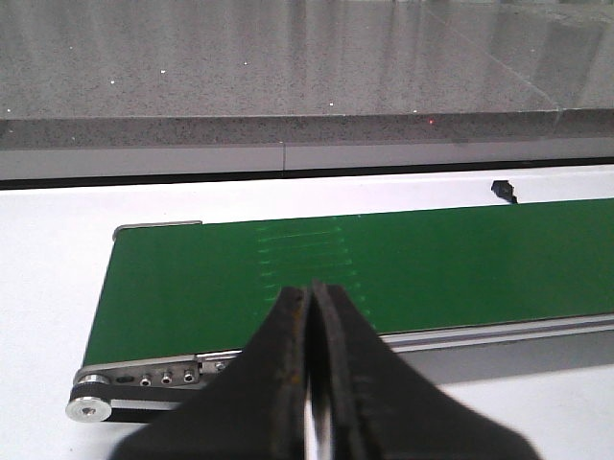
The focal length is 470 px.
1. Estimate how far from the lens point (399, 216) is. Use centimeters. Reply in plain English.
In camera coordinates, point (399, 216) has a depth of 47.4 centimeters.
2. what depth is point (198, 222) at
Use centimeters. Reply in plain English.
Point (198, 222) lies at roughly 45.2 centimeters from the camera.
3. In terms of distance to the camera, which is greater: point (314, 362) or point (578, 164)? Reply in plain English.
Of point (314, 362) and point (578, 164), the more distant from the viewpoint is point (578, 164).
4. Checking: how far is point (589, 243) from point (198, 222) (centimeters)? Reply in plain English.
As the crow flies, point (589, 243) to point (198, 222) is 37.1 centimeters.
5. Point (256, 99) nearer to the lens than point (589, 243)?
No
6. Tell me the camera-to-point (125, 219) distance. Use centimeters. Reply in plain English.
The range from the camera to point (125, 219) is 56.0 centimeters.
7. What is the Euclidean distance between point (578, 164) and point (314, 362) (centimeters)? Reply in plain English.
Point (314, 362) lies at a distance from point (578, 164) of about 73.3 centimeters.
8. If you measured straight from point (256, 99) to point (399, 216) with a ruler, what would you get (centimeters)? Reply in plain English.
Going straight from point (256, 99) to point (399, 216) covers 26.8 centimeters.
